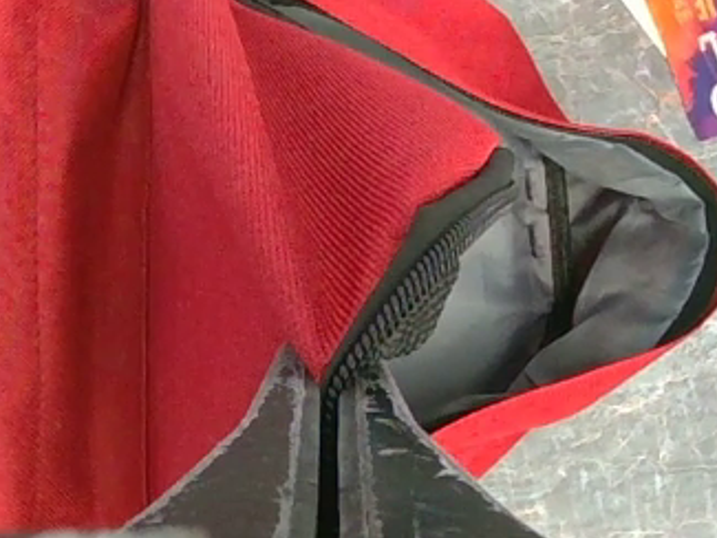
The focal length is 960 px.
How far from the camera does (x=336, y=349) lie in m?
0.128

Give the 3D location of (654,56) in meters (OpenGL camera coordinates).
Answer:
(0.173, 0.125, -0.559)

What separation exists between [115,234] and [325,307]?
164 millimetres

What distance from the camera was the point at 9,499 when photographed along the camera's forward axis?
10.48 inches

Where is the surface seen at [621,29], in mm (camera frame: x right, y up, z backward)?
(152, 139, -552)

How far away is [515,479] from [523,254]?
118 millimetres

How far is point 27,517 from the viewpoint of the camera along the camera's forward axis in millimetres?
268

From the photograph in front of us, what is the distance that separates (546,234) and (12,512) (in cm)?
29.8

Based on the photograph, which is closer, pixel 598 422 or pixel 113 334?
pixel 113 334

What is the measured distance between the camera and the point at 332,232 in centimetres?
14.1

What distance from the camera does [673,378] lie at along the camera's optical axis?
53.9 cm

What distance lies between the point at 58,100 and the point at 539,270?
271 millimetres

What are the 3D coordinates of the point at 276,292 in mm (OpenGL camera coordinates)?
(-12, -3, -137)

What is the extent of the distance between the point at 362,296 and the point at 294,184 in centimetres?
2.6

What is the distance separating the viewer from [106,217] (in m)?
0.282

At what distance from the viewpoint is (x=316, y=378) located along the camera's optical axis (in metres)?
0.125

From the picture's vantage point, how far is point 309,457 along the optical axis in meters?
0.099

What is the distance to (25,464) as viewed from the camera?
268mm

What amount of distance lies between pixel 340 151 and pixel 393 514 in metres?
0.079
